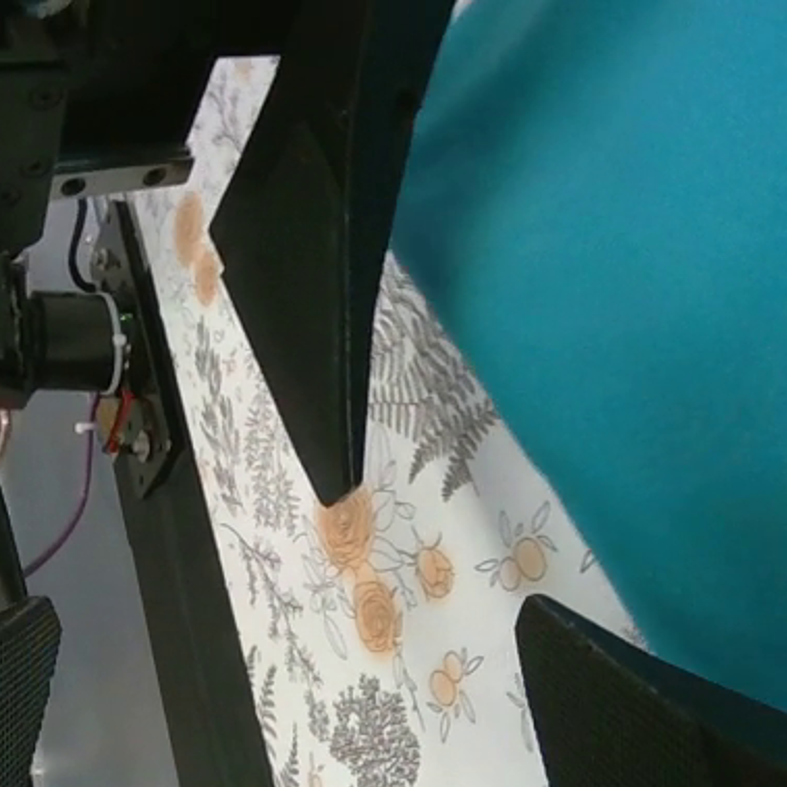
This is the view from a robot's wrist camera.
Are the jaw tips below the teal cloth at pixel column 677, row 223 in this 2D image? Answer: Yes.
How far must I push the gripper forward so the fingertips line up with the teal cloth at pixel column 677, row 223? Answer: Approximately 6.7 cm.
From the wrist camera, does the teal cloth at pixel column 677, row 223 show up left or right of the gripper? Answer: Right.
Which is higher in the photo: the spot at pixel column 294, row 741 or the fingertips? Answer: The fingertips.
